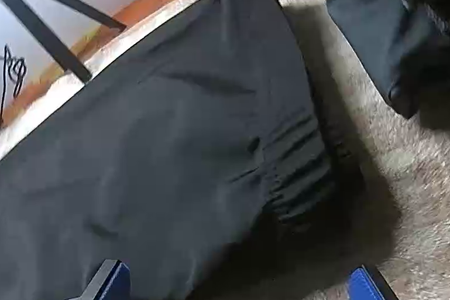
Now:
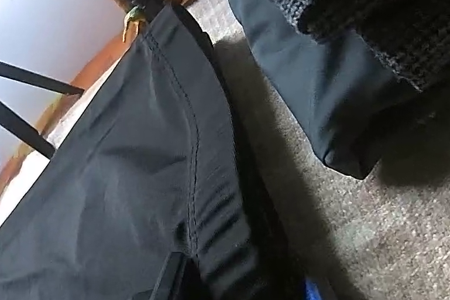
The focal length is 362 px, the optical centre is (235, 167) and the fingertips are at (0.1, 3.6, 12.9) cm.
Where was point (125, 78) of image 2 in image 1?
[197, 12]
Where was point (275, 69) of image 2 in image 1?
[350, 25]
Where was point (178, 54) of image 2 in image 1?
[256, 6]
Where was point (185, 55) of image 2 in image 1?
[262, 8]
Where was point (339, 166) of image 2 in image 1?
[397, 102]
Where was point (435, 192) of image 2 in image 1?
out of view
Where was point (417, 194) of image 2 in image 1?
[447, 137]
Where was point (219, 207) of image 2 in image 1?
[291, 129]
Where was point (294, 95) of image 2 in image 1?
[365, 45]
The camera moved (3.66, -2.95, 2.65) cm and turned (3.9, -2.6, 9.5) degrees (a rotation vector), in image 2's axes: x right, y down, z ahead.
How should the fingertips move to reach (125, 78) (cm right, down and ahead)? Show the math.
In image 1: (197, 12)
Lens distortion: large, but it has little effect on this depth
Without the rotation = (197, 12) rotated by (-3.9, 2.6, -9.5) degrees = (192, 48)
Shift in x = 192 - 125 = 67 px
Pixels from centre = 192 - 235 = -43 px
Depth = (focal length * move right - pixels from centre * move ahead) / shift = (362 * 3.66 - (-43) * 2.65) / 67 = (1324.92 - (-113.95)) / 67 = 1438.87 / 67 = 21.5 cm
Right of the camera ~ -6.9 cm
Down from the camera ~ -5.7 cm
From the fingertips = (right, down, depth) - fingertips = (-6.9, -5.7, 21.5) - (0.1, 3.6, 12.9) = (-7.0, -9.3, 8.6) cm
Would the fingertips close on that exact spot? no
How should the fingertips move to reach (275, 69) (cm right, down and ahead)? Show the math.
In image 1: (350, 25)
Lens distortion: too large to triangulate
Depth by eye ~ 13.1 cm
Right of the camera ~ 1.5 cm
Down from the camera ~ -3.7 cm
From the fingertips = (right, down, depth) - fingertips = (1.5, -3.7, 13.1) - (0.1, 3.6, 12.9) = (1.4, -7.3, 0.2) cm
Would the fingertips close on that exact spot? no
